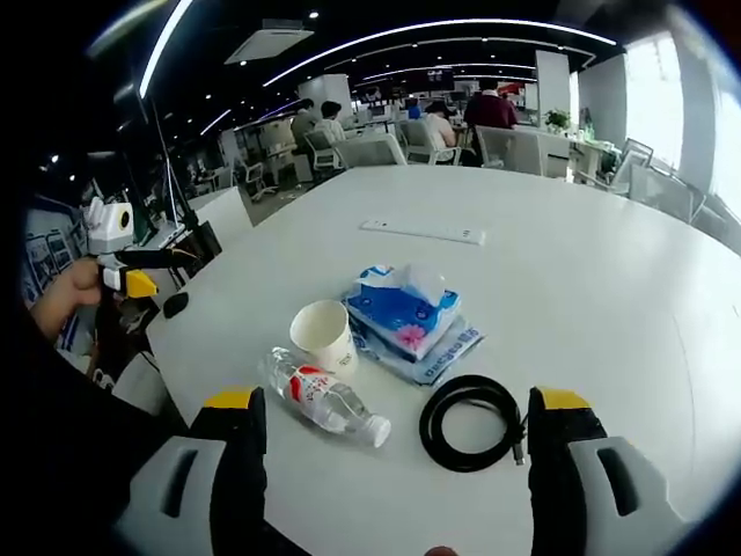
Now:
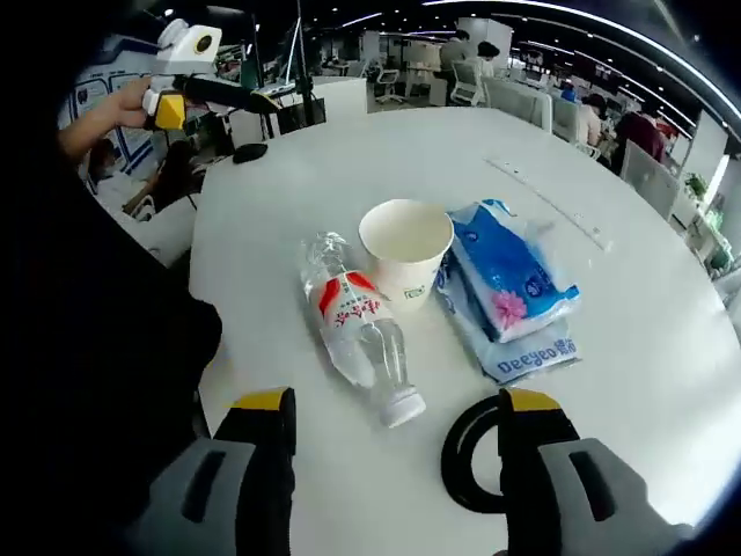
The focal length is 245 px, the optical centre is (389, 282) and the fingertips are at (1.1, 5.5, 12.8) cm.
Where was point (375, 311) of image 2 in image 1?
[327, 382]
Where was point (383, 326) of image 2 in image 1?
[337, 389]
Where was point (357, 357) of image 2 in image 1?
[331, 415]
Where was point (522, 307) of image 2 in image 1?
[420, 330]
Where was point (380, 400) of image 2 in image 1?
[359, 433]
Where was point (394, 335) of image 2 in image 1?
[346, 391]
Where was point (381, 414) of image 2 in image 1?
[365, 441]
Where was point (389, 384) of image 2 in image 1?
[359, 420]
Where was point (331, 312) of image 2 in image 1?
[302, 396]
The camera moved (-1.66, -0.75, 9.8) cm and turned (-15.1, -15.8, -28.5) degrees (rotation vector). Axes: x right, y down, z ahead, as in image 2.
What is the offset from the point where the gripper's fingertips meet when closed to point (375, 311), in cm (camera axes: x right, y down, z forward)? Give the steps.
In image 1: (327, 382)
Lens distortion: too large to triangulate
Depth by eye: about 19.8 cm
Right of the camera = (x - centre x) * depth / focal length = (375 - 389) * 19.8 / 245 = -1.1 cm
Down from the camera = (y - centre y) * depth / focal length = (311 - 282) * 19.8 / 245 = 2.3 cm
From the fingertips = (right, down, depth) - fingertips = (-1.1, 2.3, 19.8) - (1.1, 5.5, 12.8) = (-2.2, -3.2, 7.0) cm
Between the fingers? no
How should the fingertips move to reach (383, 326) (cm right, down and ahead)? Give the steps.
In image 1: (337, 389)
Lens distortion: too large to triangulate
Depth by eye: about 19.4 cm
Right of the camera = (x - centre x) * depth / focal length = (383 - 389) * 19.4 / 245 = -0.5 cm
Down from the camera = (y - centre y) * depth / focal length = (326 - 282) * 19.4 / 245 = 3.5 cm
From the fingertips = (right, down, depth) - fingertips = (-0.5, 3.5, 19.4) - (1.1, 5.5, 12.8) = (-1.6, -2.0, 6.6) cm
Between the fingers? no
